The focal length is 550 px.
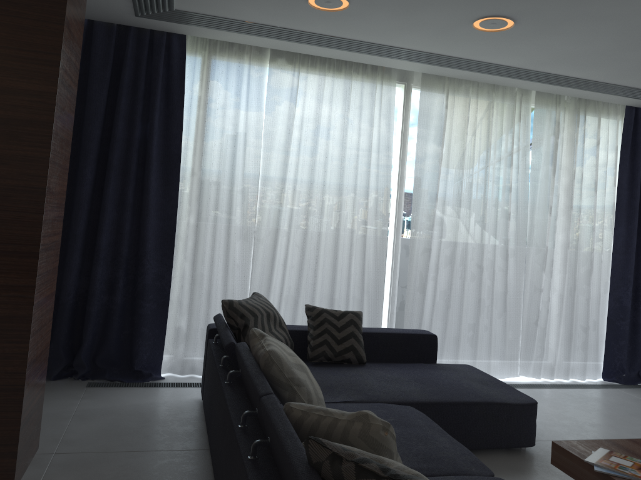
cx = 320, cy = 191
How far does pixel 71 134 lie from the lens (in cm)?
281

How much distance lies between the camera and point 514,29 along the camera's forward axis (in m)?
3.50

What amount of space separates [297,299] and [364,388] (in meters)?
1.35

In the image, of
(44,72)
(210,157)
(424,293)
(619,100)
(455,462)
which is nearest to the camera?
(455,462)

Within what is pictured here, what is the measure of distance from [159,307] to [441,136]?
263 centimetres

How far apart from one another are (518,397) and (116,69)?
3.51m

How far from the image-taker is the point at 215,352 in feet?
10.4

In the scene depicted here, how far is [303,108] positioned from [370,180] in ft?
2.70

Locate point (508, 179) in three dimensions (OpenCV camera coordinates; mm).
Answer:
(1642, -97, 4825)

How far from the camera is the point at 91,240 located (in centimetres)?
400

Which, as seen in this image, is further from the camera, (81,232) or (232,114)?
(232,114)

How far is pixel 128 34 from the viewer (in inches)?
161

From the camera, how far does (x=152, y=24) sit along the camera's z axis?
3.96 m

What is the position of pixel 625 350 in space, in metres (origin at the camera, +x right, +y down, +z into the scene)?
(2.79, 1.46, 5.07)

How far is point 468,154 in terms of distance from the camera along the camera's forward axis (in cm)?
479

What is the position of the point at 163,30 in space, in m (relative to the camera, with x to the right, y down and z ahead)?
(-1.16, -1.18, 4.08)

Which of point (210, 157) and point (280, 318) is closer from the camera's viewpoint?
point (280, 318)

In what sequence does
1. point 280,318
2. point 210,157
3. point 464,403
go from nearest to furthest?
point 464,403, point 280,318, point 210,157

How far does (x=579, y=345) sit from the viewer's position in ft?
16.4

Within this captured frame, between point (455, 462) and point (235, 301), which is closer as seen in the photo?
point (455, 462)

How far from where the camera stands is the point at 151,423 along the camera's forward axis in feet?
10.5

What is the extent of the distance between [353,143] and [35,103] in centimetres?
266

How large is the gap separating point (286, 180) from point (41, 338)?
2.20 m
